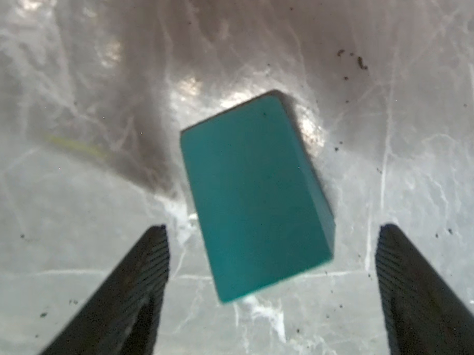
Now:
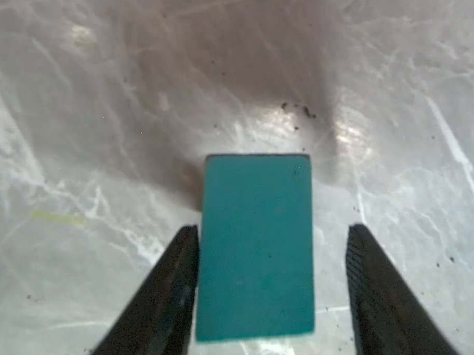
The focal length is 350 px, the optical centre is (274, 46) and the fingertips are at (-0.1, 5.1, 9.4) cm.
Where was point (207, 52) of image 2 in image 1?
out of view
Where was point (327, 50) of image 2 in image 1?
[395, 0]
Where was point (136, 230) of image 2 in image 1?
[159, 170]
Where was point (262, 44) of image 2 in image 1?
out of view
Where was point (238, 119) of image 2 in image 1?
[293, 61]
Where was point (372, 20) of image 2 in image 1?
out of view
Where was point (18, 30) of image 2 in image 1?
out of view
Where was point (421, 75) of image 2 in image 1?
[470, 40]
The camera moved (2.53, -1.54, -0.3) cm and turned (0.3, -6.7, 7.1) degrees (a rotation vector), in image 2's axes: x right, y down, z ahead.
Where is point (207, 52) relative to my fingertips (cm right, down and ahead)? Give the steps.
Match in image 1: out of view, so can't triangulate
Depth ≈ 8.3 cm
Right of the camera = (x - centre x) × depth / focal length = (207 - 274) × 8.3 / 350 = -1.6 cm
Down from the camera = (y - centre y) × depth / focal length = (52 - 46) × 8.3 / 350 = 0.1 cm
Offset = (right, down, depth) - fingertips = (-1.6, 0.1, 8.3) - (-0.1, 5.1, 9.4) = (-1.5, -5.0, -1.1) cm
Between the fingers? no
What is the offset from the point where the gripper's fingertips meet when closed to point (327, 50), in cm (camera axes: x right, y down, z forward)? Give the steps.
Match in image 1: (395, 0)
Lens distortion: small
Corrected for the turn = (395, 0) rotated by (-0.3, 6.7, -7.1) degrees = (436, -18)
Shift in x = 436 - 327 = 109 px
Pixels from centre = 436 - 274 = 162 px
Depth = (focal length × move right - pixels from centre × move ahead) / shift = (350 × 2.53 - 162 × (-0.3)) / 109 = (885.5 - (-48.6)) / 109 = 934.1 / 109 = 8.6 cm
Right of the camera = (x - centre x) × depth / focal length = (327 - 274) × 8.6 / 350 = 1.3 cm
Down from the camera = (y - centre y) × depth / focal length = (50 - 46) × 8.6 / 350 = 0.1 cm
Offset = (right, down, depth) - fingertips = (1.3, 0.1, 8.6) - (-0.1, 5.1, 9.4) = (1.4, -5.0, -0.8) cm
Between the fingers? no
